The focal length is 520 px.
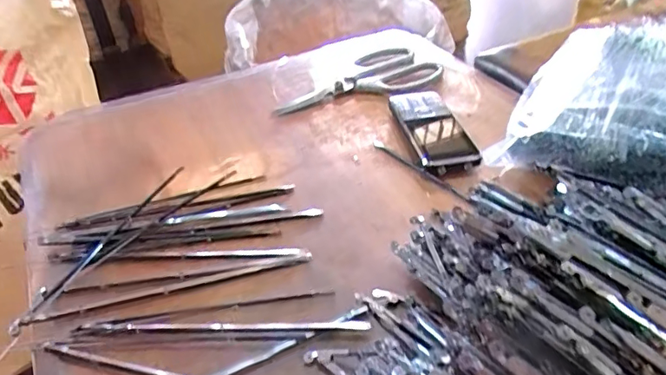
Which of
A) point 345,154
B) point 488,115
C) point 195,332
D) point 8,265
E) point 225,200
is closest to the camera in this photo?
point 195,332

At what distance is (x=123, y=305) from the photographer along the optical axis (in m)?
0.347

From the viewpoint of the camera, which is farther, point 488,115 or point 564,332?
point 488,115

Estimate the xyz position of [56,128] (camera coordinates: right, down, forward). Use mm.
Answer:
(-286, -62, 541)

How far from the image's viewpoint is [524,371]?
21.4 cm

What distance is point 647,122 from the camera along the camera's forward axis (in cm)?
38.5

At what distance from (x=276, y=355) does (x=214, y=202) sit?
0.155 meters

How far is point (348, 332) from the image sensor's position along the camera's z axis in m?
0.324

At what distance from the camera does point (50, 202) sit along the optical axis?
448mm

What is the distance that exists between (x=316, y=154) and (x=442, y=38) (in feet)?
1.267

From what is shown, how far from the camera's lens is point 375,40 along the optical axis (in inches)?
25.58

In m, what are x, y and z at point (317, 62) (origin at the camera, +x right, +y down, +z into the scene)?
(-0.018, -0.148, 0.615)

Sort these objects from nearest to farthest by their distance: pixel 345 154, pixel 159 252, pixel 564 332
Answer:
pixel 564 332 < pixel 159 252 < pixel 345 154

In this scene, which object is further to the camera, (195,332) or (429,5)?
(429,5)

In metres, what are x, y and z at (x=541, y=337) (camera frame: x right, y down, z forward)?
(0.090, 0.065, 0.226)

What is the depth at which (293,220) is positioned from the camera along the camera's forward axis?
1.348 feet

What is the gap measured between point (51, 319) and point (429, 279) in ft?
0.812

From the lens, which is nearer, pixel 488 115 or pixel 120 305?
pixel 120 305

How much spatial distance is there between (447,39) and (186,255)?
1.840ft

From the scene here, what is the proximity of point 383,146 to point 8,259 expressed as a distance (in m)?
0.607

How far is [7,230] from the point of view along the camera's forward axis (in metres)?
0.728

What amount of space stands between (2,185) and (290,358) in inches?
23.41

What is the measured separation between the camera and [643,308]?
227mm
